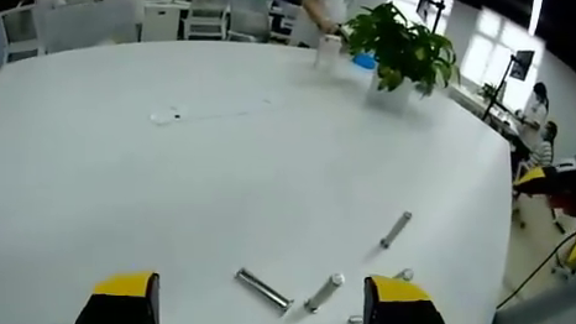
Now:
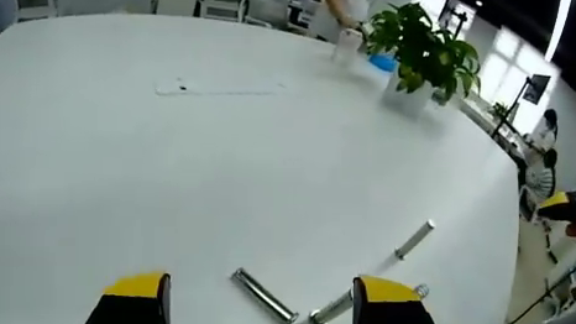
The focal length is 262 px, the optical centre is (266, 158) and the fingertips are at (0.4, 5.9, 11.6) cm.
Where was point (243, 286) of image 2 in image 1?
[245, 283]
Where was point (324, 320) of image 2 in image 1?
[317, 305]
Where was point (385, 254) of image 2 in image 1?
[370, 244]
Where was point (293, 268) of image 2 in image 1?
[289, 265]
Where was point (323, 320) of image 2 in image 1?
[315, 305]
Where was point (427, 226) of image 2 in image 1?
[406, 215]
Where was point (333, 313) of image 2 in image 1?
[322, 297]
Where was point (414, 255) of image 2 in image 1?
[400, 243]
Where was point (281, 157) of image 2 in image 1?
[271, 169]
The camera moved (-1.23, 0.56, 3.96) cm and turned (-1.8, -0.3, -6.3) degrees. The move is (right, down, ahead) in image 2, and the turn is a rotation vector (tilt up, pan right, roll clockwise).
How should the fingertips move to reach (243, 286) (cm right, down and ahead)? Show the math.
Same point in image 1: (245, 283)
Lens distortion: too large to triangulate
Depth: about 18.7 cm
Right of the camera: about -1.8 cm
Down from the camera: about 10.0 cm
Offset = (right, down, depth) - fingertips = (-1.8, 10.0, 18.7) - (0.4, 5.9, 11.6) = (-2.2, 4.1, 7.1) cm
Is that point where the fingertips would close? no
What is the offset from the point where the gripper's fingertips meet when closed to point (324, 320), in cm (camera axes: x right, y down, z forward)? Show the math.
Same point in image 1: (317, 305)
Lens distortion: too large to triangulate
Depth: about 16.7 cm
Right of the camera: about 4.4 cm
Down from the camera: about 12.2 cm
Offset = (right, down, depth) - fingertips = (4.4, 12.2, 16.7) - (0.4, 5.9, 11.6) = (4.0, 6.3, 5.1) cm
Is that point where the fingertips would close? no
